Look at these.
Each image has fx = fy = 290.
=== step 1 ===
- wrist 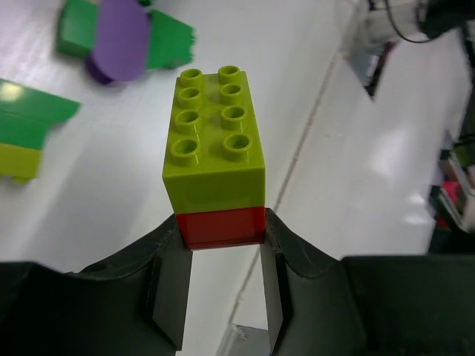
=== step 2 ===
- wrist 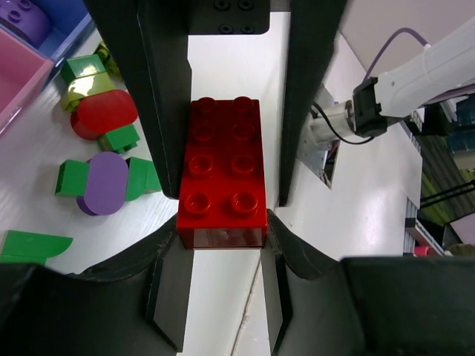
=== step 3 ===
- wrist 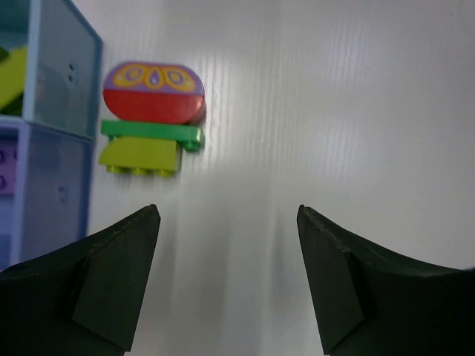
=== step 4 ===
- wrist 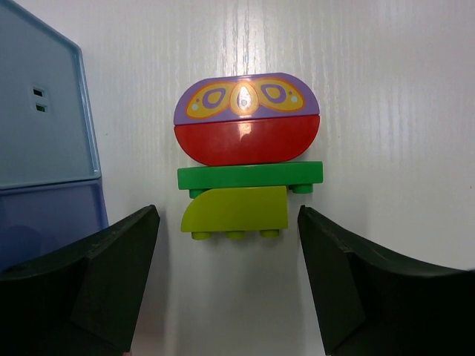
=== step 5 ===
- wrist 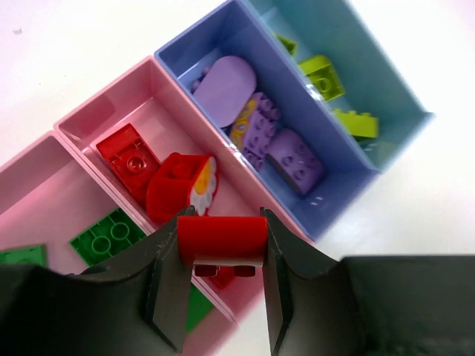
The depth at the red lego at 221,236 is 0.106 meters.
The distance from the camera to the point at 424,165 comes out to 0.322 meters.
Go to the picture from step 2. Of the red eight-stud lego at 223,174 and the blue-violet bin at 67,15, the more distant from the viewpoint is the blue-violet bin.
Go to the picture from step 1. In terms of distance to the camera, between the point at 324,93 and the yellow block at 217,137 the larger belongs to the point at 324,93.
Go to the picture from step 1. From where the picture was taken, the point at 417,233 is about 0.720 meters away.
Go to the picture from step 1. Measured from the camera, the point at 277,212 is 0.382 meters away.
